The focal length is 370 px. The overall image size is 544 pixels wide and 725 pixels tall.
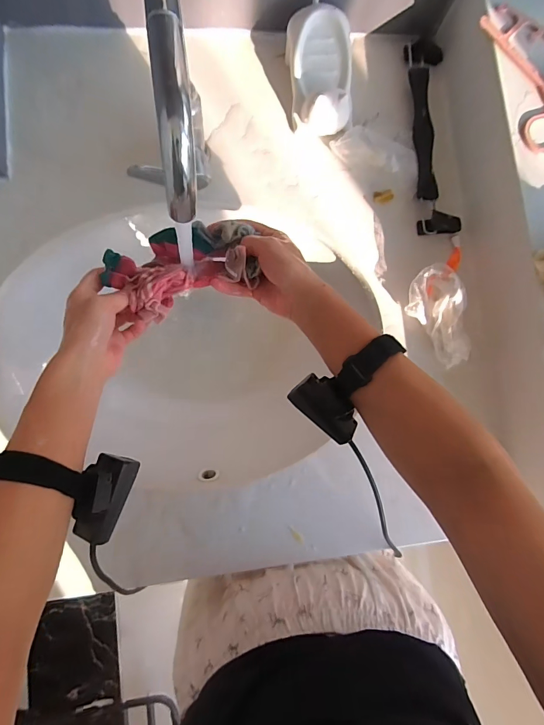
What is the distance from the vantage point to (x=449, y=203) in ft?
1.761

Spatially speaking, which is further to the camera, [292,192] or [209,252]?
[292,192]

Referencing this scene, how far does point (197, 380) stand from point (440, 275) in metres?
0.360

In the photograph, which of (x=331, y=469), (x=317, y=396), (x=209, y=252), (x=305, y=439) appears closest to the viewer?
(x=317, y=396)

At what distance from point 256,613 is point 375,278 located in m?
0.411

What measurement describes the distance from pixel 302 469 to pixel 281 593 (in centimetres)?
13.2

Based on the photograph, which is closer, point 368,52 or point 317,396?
point 317,396

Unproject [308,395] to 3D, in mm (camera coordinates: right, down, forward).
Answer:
(35, 31, 350)

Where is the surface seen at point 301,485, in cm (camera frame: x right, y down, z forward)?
(3.6, 14.9, 44.8)

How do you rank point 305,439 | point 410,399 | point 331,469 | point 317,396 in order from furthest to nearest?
point 305,439
point 331,469
point 317,396
point 410,399

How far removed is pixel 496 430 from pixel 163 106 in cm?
48.8

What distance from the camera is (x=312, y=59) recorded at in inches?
18.87

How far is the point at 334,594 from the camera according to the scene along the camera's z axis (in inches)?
14.81

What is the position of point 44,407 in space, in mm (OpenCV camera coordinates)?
(-181, 36, 295)

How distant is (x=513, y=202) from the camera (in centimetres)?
43.2

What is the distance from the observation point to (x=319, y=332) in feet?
1.166

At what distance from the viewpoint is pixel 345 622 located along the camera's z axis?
1.154 feet

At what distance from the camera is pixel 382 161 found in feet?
1.640

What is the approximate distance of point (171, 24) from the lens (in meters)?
0.243

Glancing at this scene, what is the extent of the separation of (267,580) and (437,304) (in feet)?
1.251

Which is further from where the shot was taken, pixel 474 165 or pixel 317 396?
pixel 474 165

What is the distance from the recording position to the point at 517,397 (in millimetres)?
435

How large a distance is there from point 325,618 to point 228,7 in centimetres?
73.8
